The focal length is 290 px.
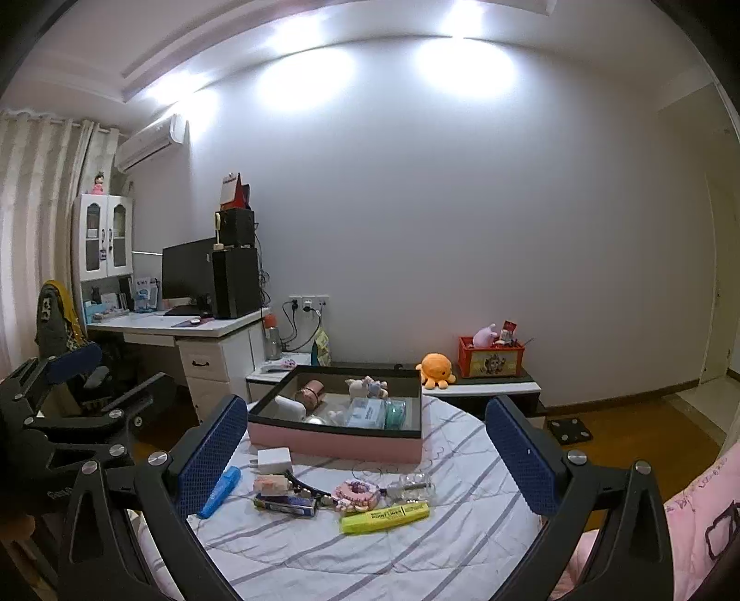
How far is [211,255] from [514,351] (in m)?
1.621

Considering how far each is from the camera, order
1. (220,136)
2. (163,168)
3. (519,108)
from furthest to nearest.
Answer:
(163,168) → (220,136) → (519,108)

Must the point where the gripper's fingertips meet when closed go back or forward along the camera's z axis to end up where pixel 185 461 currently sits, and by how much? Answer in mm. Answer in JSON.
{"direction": "back", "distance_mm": 66}

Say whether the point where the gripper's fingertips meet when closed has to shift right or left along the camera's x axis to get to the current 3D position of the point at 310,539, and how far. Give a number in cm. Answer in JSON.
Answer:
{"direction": "left", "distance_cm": 6.1}

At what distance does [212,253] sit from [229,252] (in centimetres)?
10.2

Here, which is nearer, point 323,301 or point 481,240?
point 481,240

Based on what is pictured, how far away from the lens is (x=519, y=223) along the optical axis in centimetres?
134.9

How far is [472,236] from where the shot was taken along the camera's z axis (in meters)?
1.411

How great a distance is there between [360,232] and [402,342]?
0.651 meters

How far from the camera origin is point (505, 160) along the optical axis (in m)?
1.285

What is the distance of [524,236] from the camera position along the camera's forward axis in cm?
135.8

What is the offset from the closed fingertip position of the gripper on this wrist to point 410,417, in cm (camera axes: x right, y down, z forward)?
(8.3, 14.6, 36.6)

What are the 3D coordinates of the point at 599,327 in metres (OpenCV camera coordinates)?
(1.505, 0.063, 1.359)

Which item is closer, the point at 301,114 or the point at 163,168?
the point at 301,114

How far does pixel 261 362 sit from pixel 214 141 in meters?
1.570

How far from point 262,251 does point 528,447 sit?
1.739 metres

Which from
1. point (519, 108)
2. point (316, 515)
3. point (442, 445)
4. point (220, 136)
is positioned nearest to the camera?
point (316, 515)

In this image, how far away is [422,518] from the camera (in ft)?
0.871

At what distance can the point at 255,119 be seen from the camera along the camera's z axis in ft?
4.766

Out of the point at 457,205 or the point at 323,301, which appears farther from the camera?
the point at 323,301

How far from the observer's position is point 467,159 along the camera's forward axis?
4.347 feet

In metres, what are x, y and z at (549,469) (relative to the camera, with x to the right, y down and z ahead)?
(0.053, 0.044, 0.060)

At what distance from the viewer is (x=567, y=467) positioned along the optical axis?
5.8cm

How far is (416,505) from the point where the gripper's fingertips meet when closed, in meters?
0.245

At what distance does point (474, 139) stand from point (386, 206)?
0.665 meters

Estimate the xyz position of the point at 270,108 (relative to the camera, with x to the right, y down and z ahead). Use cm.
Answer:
(-61.2, -136.6, 142.2)

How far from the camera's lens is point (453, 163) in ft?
4.409
